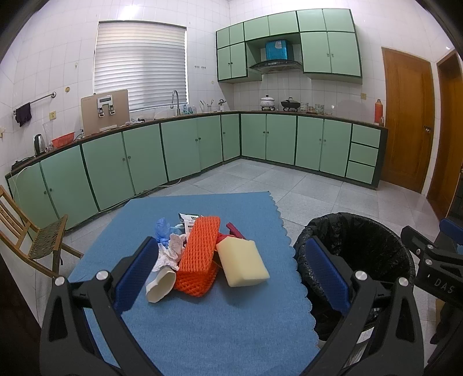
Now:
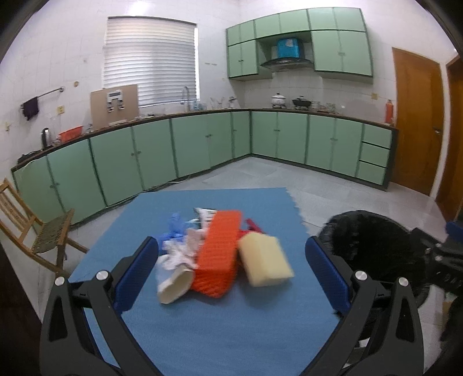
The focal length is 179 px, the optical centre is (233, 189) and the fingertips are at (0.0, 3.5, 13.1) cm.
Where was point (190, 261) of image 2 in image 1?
[173, 263]
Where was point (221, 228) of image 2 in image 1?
[202, 232]
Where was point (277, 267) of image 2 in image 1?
[252, 269]
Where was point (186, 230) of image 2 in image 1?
[170, 235]
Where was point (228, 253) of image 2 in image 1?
[208, 256]
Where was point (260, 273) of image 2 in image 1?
[235, 275]
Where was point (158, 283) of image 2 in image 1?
[147, 283]
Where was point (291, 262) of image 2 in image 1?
[267, 264]
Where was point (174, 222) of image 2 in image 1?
[159, 228]
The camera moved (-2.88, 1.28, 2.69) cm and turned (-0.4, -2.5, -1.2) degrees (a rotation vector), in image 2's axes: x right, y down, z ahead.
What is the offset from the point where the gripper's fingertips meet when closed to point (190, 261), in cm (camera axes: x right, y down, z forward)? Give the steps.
Same point in image 1: (173, 263)
Lens distortion: too large to triangulate
Estimated depth ≈ 28.0 cm
Right of the camera ≈ -7.3 cm
Down from the camera ≈ 12.3 cm
Offset = (right, down, depth) − fingertips = (-7.3, 12.3, 28.0) − (0.0, 3.5, 13.1) = (-7.3, 8.8, 14.9) cm
If I closed now, would that point be between the fingertips? no
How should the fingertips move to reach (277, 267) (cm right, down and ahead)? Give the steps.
Same point in image 1: (252, 269)
Lens distortion: too large to triangulate
Estimated depth ≈ 26.9 cm
Right of the camera ≈ 7.3 cm
Down from the camera ≈ 12.9 cm
Offset = (right, down, depth) − fingertips = (7.3, 12.9, 26.9) − (0.0, 3.5, 13.1) = (7.3, 9.4, 13.8) cm
If I closed now, would that point be between the fingertips? no
